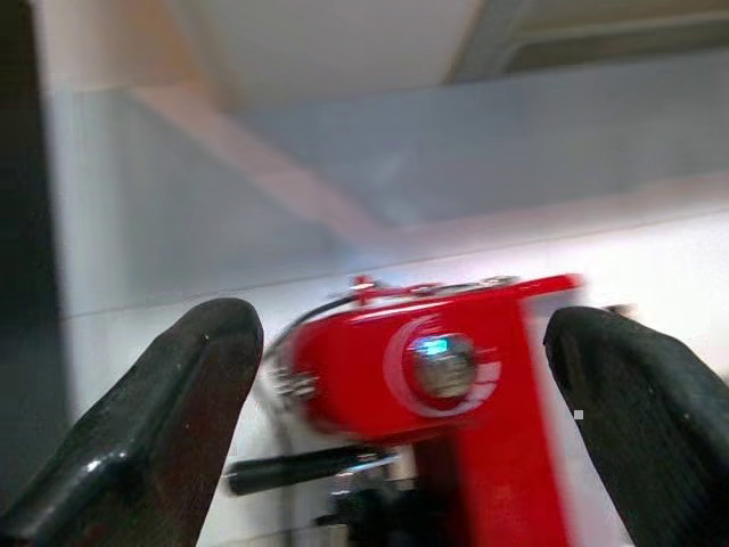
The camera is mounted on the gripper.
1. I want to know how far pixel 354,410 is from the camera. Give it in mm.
331 millimetres
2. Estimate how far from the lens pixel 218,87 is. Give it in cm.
55.2 centimetres
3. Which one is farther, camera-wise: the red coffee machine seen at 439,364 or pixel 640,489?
The red coffee machine seen at 439,364
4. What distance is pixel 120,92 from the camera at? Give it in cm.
59.6 centimetres
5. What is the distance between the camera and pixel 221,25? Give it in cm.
45.6 centimetres
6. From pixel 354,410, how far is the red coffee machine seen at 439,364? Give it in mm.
69 millimetres
